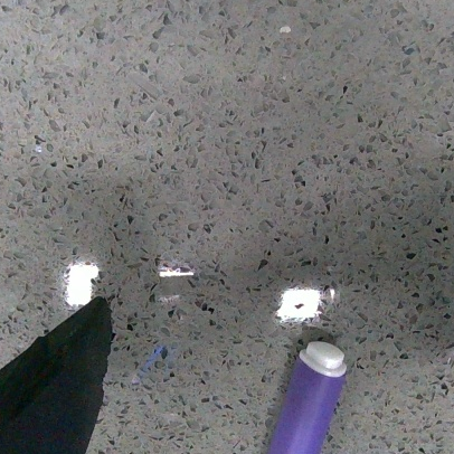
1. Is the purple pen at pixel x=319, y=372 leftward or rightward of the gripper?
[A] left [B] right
B
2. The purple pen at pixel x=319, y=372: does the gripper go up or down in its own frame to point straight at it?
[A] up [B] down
B
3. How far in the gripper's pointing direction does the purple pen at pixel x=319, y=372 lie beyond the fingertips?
10 mm.
